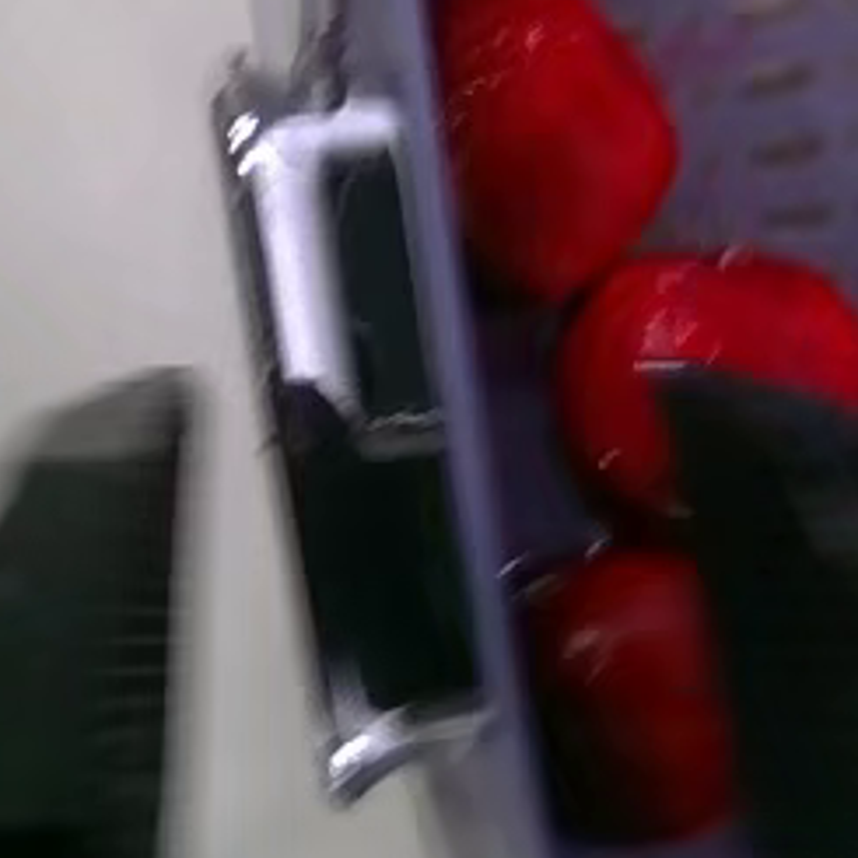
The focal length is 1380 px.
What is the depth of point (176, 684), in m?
0.081
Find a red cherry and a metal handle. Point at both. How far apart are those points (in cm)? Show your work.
Red cherry: pixel (751, 313), depth ≈ 12.4 cm
Metal handle: pixel (309, 173), depth ≈ 8.7 cm
Difference in the image plane ≈ 4.1 cm
Depth difference = 12.4 - 8.7 = 3.7 cm
Straight-line distance = √(difference in the image plane² + depth difference²) = √(4.1² + 3.7²) = 5.5 cm
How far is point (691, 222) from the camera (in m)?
0.152
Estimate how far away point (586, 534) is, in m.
0.138
